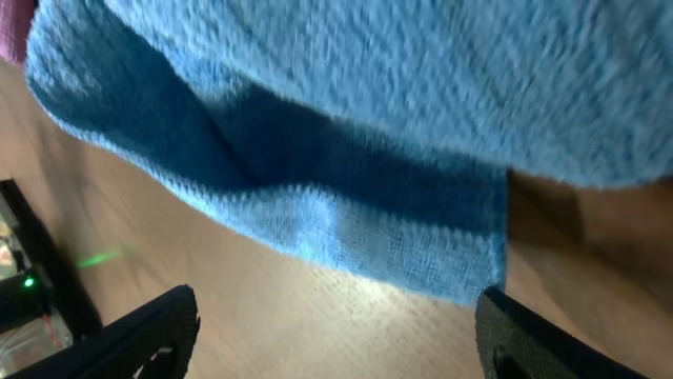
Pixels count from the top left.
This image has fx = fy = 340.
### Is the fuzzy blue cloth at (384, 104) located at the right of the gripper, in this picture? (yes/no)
yes

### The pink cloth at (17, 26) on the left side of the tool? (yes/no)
yes

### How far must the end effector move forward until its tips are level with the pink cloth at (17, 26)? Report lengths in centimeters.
25.7 cm

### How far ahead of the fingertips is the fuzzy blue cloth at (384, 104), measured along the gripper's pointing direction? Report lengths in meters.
0.007 m

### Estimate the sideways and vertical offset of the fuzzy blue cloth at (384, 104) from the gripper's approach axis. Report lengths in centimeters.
right by 1.2 cm, up by 5.6 cm

